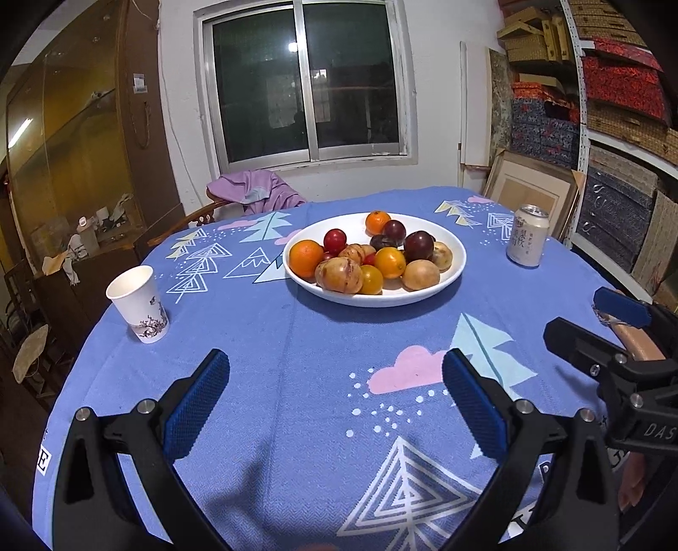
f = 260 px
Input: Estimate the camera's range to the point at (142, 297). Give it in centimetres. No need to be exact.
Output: Roughly 25 cm
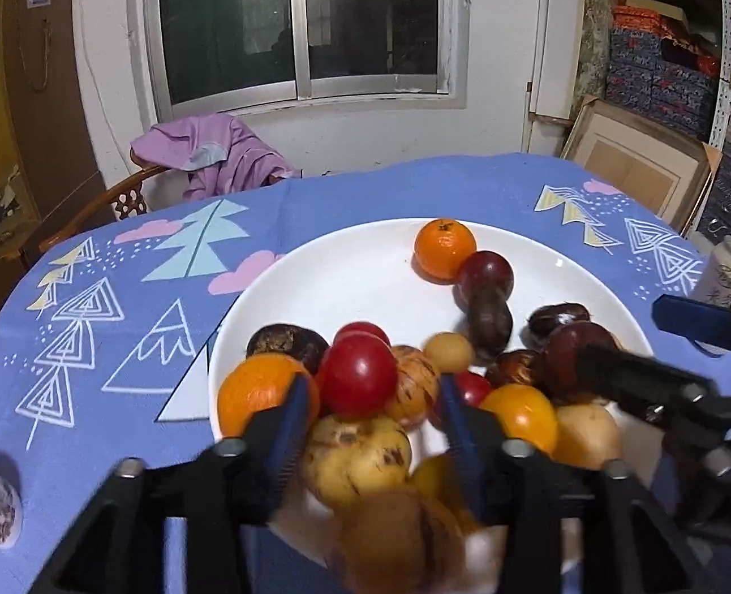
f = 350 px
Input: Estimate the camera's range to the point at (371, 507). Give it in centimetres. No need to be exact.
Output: Roughly 9 cm
